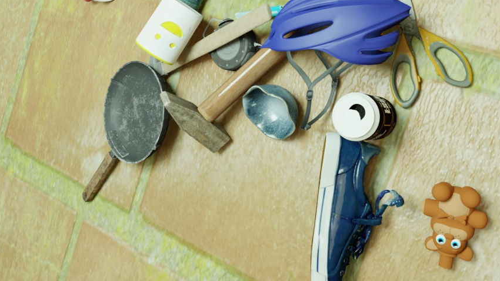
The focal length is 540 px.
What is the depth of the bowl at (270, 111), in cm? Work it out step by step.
Opposite edges: (243, 109), (298, 109)
True span ≈ 9.5 cm
Span in pixels = 298 - 243 = 55 px
Distance from the camera = focal length × true span / span in pixels = 540 × 9.5 / 55 = 93.3 cm
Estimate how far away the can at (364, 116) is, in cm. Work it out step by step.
Opposite edges: (331, 116), (396, 116)
True span ≈ 10.0 cm
Span in pixels = 396 - 331 = 65 px
Distance from the camera = focal length × true span / span in pixels = 540 × 10.0 / 65 = 83.1 cm
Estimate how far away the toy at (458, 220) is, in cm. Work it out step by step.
Opposite edges: (447, 182), (447, 269)
True span ≈ 12.7 cm
Span in pixels = 269 - 182 = 87 px
Distance from the camera = focal length × true span / span in pixels = 540 × 12.7 / 87 = 78.8 cm
